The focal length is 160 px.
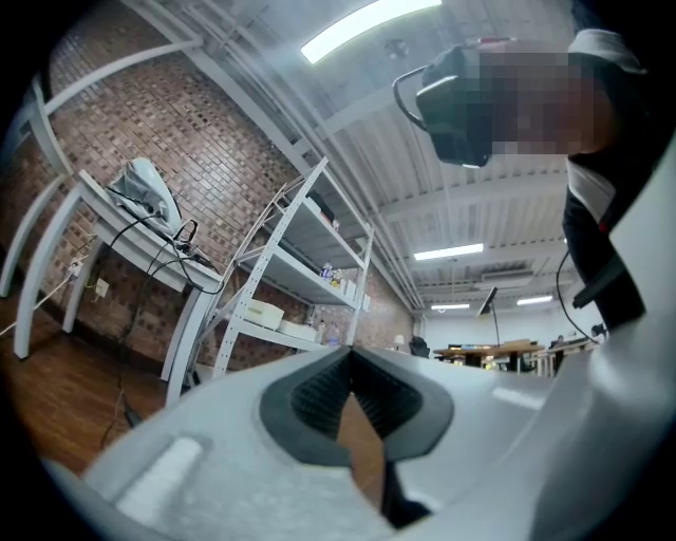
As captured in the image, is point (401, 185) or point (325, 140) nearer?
point (325, 140)

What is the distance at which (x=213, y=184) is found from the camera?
38.37 inches

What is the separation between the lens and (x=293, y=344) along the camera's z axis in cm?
80.2

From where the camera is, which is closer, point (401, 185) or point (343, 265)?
point (343, 265)

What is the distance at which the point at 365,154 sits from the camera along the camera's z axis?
6.124ft

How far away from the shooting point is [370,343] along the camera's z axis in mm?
2582

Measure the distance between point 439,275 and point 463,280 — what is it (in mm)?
708

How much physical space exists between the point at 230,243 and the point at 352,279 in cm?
171.2

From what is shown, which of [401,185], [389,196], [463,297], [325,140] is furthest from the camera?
[463,297]

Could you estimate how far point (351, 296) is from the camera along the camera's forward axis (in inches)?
89.53

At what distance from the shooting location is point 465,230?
2342 millimetres

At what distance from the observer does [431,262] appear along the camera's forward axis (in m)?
3.22

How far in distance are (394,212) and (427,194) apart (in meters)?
0.56

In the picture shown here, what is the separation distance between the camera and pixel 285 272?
1.00 metres

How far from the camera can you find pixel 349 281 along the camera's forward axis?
7.521 feet

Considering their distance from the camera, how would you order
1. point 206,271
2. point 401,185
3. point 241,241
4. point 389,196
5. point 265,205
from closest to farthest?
point 206,271, point 241,241, point 265,205, point 401,185, point 389,196

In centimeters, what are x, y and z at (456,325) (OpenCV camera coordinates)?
(350.8, 170.8, 401.0)

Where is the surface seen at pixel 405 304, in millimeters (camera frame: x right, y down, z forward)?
(1906, 1046, 4414)

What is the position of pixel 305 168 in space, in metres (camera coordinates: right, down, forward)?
(-0.433, -1.279, 1.800)

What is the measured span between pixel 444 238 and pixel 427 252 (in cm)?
64.3

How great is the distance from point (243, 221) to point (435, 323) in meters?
5.41

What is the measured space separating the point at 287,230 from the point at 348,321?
150.4 cm
